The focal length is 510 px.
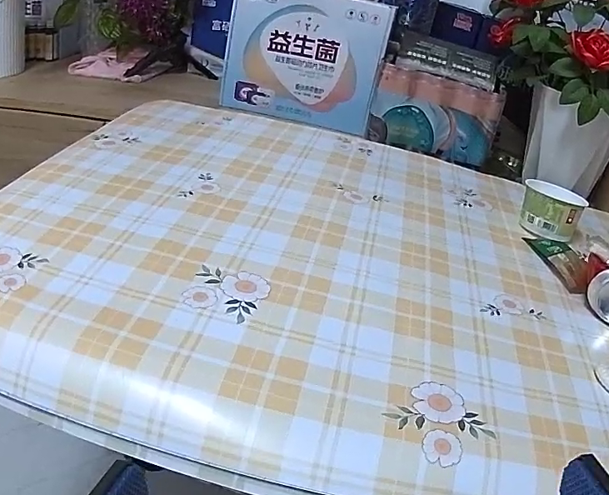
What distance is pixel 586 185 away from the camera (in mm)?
769

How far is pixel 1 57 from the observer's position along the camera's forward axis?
97.1 cm

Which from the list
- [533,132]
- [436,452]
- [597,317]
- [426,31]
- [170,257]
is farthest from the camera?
[426,31]

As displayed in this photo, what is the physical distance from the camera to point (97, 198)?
49.0 cm

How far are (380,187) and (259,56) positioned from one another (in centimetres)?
39.0

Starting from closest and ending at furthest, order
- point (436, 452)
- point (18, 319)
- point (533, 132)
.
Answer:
1. point (436, 452)
2. point (18, 319)
3. point (533, 132)

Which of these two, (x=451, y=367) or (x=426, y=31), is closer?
(x=451, y=367)

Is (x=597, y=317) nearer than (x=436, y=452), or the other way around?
(x=436, y=452)

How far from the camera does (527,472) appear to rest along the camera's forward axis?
282 millimetres

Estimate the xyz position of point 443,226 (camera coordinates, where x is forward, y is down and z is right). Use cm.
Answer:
(56.1, -2.6, 15.5)

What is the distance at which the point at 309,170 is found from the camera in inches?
24.77

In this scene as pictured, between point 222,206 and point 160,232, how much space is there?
0.272 ft

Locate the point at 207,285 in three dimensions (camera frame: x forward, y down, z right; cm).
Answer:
(39.7, 2.9, -7.6)

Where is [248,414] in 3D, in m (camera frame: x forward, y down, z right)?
(0.297, 0.100, -0.035)

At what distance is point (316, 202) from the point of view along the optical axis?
55.2 cm

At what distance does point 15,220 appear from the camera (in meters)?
0.436

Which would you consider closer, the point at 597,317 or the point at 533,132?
the point at 597,317

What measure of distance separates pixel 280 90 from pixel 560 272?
57.4cm

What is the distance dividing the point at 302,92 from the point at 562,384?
26.23 inches

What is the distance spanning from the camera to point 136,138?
64.2 centimetres

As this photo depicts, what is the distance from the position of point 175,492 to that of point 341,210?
53.0 centimetres

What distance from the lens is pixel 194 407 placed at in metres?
0.297

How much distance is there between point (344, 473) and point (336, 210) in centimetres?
31.6
